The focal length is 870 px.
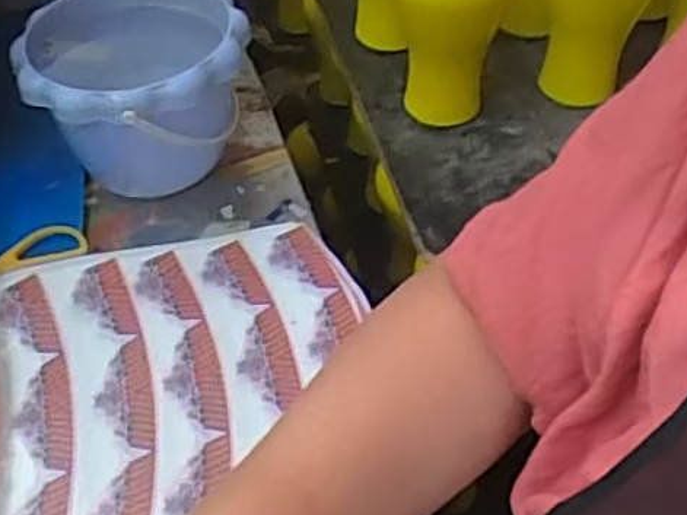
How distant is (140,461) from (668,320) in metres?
0.317

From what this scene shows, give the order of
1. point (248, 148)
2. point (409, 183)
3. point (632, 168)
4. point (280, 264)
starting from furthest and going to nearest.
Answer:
1. point (409, 183)
2. point (248, 148)
3. point (280, 264)
4. point (632, 168)

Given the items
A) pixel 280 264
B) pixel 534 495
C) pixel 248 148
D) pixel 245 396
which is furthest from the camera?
pixel 248 148

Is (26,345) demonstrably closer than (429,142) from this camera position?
Yes

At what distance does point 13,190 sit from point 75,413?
22.0 cm

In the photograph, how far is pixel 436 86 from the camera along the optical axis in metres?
0.764

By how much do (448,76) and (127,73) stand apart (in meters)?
0.278

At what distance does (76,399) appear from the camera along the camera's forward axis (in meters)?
0.523

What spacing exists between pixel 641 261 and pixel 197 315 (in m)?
0.338

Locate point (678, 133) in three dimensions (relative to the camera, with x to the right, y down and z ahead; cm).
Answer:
(10.1, -3.7, 26.8)

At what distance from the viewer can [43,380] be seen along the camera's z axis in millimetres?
531

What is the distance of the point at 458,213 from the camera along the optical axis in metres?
0.725

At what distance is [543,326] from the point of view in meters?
0.352

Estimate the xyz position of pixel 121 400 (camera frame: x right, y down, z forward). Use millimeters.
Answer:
(-132, 85, 518)

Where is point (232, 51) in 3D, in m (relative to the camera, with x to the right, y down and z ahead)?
(-0.075, -0.139, 0.580)

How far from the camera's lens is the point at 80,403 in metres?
0.521

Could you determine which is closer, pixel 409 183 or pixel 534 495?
pixel 534 495

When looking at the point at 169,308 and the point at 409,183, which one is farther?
the point at 409,183

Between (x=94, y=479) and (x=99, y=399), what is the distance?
0.054 metres

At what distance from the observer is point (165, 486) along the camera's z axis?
1.576ft

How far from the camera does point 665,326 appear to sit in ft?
0.914

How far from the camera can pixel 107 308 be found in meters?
0.566

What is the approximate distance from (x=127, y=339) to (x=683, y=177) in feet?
1.231
